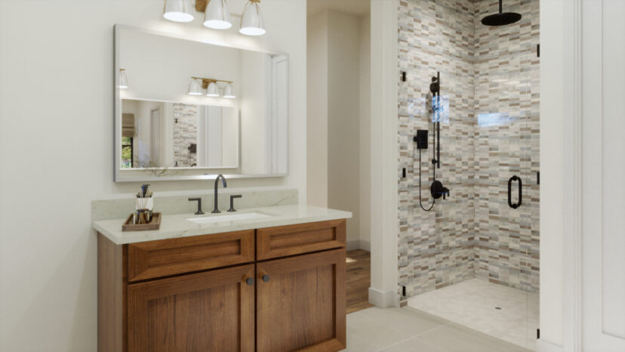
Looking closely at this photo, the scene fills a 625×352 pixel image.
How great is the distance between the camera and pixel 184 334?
6.24ft

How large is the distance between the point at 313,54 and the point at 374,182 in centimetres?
253

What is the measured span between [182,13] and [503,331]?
302cm

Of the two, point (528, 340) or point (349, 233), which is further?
point (349, 233)

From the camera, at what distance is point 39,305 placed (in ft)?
6.66

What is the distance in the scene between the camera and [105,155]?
2203 millimetres

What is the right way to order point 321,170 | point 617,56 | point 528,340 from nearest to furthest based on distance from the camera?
point 617,56
point 528,340
point 321,170

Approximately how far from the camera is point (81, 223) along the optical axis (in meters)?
2.14

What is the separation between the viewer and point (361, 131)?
17.4 ft

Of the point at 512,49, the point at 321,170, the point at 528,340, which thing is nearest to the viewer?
the point at 528,340

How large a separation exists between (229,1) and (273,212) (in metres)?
1.41

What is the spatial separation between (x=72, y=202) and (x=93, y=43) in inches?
34.4

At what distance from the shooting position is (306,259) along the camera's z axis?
2293mm

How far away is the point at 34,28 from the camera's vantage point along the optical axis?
78.5 inches

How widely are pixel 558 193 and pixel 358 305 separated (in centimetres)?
177

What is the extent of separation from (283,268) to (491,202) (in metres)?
2.63

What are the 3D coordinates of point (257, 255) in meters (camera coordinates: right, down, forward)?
(-0.30, 0.42, 2.11)

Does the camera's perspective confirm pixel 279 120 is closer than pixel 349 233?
Yes

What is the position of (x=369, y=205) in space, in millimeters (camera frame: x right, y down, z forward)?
(753, 394, 5223)

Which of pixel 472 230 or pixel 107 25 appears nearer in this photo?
pixel 107 25

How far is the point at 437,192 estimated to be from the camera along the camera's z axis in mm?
3580

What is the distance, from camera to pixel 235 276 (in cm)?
203

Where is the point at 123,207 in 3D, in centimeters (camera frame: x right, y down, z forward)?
(-107, 18, 224)
